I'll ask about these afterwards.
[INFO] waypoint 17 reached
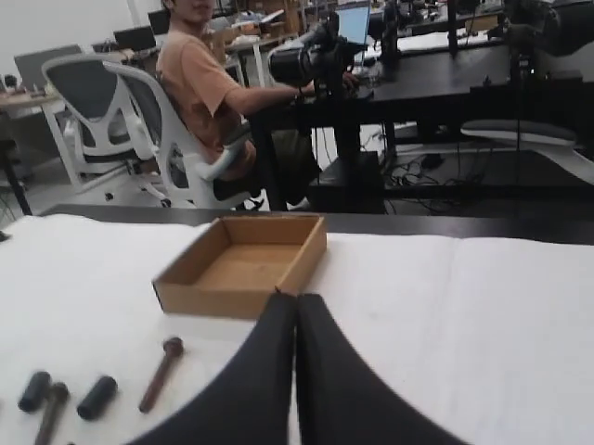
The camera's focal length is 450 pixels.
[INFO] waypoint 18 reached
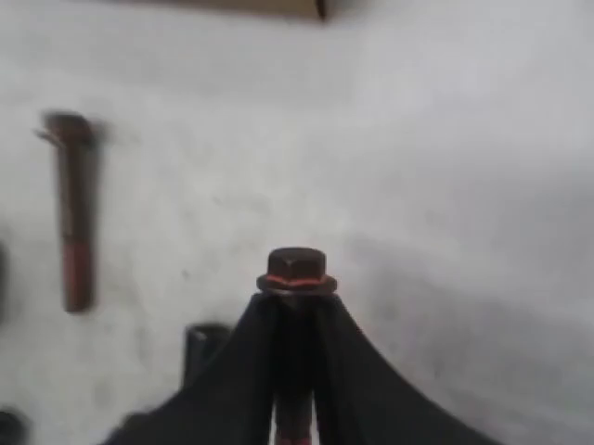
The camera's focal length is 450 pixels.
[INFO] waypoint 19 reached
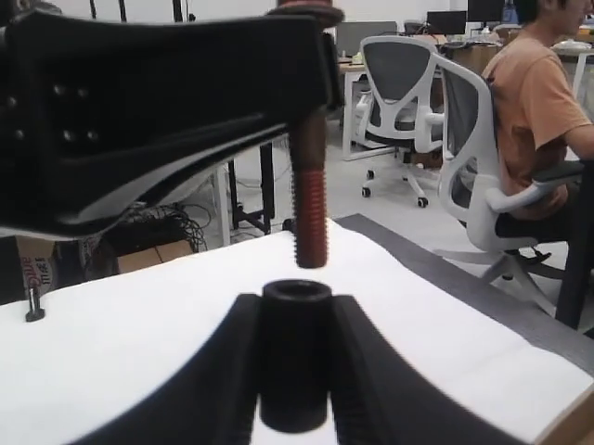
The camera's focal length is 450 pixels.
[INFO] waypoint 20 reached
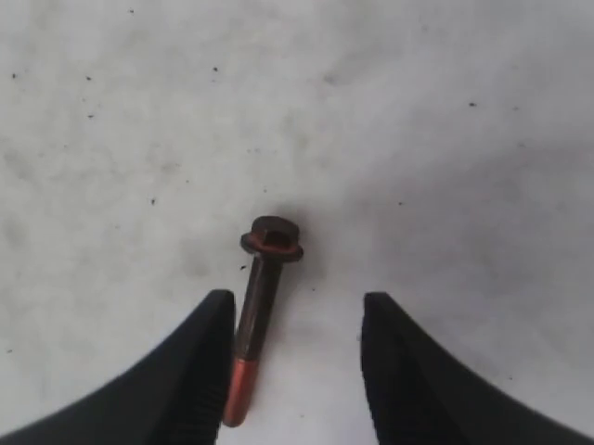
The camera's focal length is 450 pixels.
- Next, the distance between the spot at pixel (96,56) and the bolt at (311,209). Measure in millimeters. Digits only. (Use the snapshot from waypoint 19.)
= 65
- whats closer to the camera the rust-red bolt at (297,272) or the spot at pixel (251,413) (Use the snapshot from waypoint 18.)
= spot at pixel (251,413)
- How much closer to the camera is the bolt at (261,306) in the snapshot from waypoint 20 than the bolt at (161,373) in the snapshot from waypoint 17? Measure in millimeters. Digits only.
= 261
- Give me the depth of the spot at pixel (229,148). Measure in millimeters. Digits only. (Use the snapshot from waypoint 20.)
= 154
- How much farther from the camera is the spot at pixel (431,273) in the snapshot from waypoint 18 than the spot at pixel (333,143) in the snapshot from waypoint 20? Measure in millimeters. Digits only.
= 26
